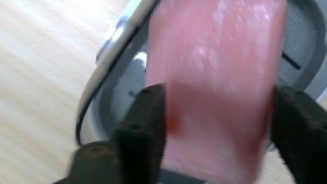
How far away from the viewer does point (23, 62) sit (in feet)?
0.623

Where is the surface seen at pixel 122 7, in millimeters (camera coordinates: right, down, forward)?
(-23, -50, 164)

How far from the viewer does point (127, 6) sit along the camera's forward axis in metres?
0.163

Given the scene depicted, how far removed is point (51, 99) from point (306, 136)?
170mm

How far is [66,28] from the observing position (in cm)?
17.5

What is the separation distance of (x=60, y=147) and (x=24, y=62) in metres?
0.065

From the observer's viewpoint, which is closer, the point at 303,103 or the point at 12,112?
the point at 303,103

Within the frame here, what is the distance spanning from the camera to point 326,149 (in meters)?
0.067

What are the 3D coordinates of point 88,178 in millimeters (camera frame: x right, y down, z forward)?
(-16, 19, 62)

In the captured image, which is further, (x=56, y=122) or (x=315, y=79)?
(x=56, y=122)

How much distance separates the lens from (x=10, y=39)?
0.609 feet

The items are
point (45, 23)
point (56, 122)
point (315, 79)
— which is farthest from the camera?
point (56, 122)

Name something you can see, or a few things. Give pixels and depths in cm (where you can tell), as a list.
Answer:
- pink soap bar [216, 76]
- grey dish [326, 39]: 13.6 cm

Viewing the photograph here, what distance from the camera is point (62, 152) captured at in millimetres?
209

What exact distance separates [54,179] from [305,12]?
0.209 meters

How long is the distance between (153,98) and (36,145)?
6.09 inches

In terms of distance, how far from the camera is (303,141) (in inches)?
2.80

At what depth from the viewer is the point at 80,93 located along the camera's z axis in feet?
0.622
